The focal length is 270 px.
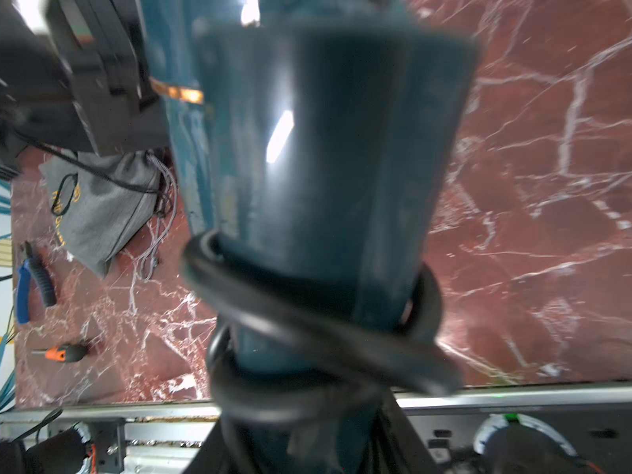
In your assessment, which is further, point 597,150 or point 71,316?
point 71,316

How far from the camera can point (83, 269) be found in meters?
0.475

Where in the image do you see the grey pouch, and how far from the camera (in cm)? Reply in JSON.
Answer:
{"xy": [101, 205], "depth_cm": 34.8}

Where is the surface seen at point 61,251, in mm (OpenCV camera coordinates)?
(-493, 25, 504)

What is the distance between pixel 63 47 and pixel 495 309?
13.15 inches

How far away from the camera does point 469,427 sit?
23.8 centimetres

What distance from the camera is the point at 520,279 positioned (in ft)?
0.778

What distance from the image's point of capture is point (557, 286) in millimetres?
228

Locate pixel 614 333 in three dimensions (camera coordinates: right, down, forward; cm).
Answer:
(23.2, 7.0, 21.4)

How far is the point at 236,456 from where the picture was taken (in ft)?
0.196

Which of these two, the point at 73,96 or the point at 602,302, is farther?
the point at 602,302

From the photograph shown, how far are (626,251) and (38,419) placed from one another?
2.908 ft

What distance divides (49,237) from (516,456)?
77.1 centimetres

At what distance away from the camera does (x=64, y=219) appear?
369mm

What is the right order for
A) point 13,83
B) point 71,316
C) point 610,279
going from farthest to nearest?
point 71,316, point 610,279, point 13,83

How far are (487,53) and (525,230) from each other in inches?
6.26

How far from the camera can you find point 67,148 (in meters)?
0.313

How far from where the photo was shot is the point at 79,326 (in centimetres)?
47.1
